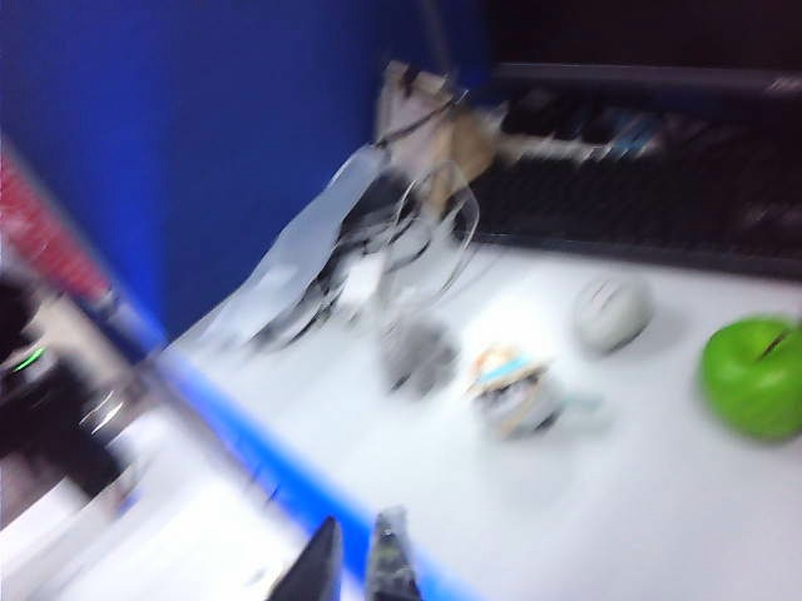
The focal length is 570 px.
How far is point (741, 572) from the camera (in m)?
0.346
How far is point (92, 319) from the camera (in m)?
0.825
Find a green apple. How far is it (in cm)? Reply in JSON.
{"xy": [752, 374], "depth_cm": 36.9}
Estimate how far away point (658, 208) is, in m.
0.554
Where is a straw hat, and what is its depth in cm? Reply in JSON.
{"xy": [504, 368], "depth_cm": 44.6}
